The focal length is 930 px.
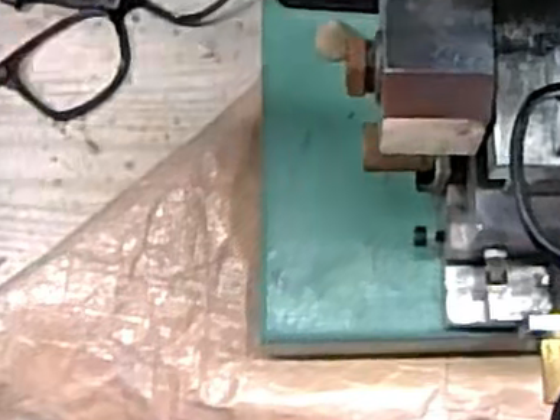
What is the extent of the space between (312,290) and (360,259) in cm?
2.4

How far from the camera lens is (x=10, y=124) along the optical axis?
1.536 feet

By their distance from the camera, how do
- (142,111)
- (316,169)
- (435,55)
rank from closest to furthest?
(435,55) → (316,169) → (142,111)

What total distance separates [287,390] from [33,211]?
15.0 cm

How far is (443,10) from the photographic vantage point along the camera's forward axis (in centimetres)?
25.8

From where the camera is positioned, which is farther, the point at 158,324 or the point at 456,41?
the point at 158,324

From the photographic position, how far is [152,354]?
1.378 feet

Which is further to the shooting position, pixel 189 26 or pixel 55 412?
pixel 189 26

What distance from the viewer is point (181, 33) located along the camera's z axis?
0.473 metres

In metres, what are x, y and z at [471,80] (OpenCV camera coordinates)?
(0.053, -0.036, 0.254)

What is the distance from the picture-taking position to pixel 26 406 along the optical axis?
428 millimetres

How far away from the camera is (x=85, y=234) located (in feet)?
1.405

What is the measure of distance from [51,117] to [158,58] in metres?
0.059

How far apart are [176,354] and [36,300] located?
0.065 metres

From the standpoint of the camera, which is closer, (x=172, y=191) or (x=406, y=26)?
(x=406, y=26)

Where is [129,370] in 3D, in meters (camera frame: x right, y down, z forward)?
(-0.066, 0.071, 0.420)

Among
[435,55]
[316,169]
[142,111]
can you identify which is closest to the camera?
[435,55]

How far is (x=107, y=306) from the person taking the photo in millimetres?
420

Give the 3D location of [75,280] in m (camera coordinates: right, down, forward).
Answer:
(-0.090, 0.031, 0.421)

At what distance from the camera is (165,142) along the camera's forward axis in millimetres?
461

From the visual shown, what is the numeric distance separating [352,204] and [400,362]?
79mm

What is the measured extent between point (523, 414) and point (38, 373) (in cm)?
21.4

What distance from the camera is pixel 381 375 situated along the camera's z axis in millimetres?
415
